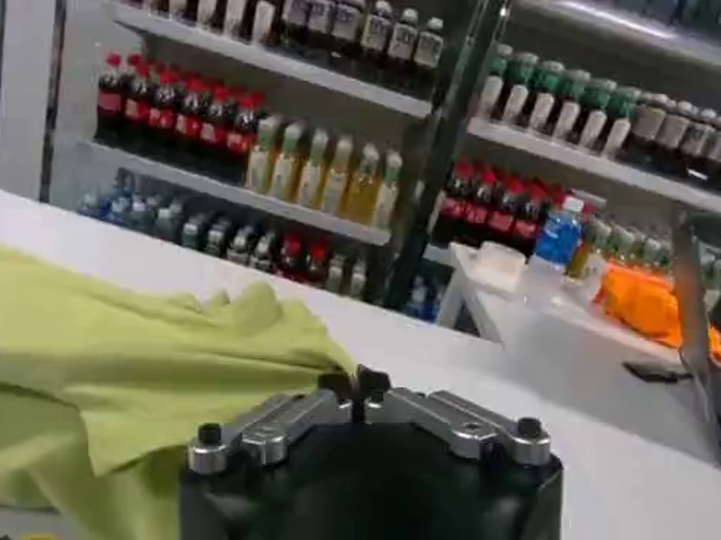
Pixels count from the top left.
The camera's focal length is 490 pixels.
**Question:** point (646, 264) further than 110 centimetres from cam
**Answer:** yes

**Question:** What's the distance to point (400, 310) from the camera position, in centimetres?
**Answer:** 133.5 centimetres

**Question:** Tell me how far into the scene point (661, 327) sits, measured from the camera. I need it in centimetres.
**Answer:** 93.3 centimetres

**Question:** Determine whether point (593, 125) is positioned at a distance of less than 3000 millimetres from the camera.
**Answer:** yes

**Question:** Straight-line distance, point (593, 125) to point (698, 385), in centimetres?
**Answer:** 88.8 centimetres

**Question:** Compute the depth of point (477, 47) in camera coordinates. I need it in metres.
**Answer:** 1.119 metres

